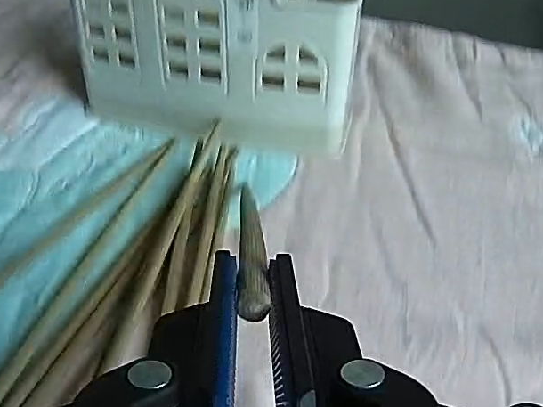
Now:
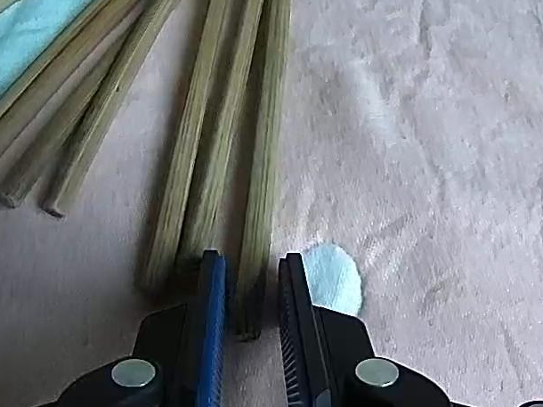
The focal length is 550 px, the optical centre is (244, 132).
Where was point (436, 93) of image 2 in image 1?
hidden
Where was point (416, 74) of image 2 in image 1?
hidden
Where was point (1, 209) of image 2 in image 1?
out of view
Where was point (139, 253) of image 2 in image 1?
out of view
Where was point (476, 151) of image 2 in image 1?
out of view
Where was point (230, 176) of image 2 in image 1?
out of view
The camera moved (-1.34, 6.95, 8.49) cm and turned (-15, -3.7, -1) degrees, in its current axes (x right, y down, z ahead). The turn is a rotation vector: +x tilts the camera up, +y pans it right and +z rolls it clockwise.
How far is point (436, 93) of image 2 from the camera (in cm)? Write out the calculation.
Match in image 1: hidden, so can't triangulate
Estimated depth ≈ 16.1 cm
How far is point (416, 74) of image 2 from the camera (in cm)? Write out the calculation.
Match in image 1: hidden, so can't triangulate
Estimated depth ≈ 16.6 cm
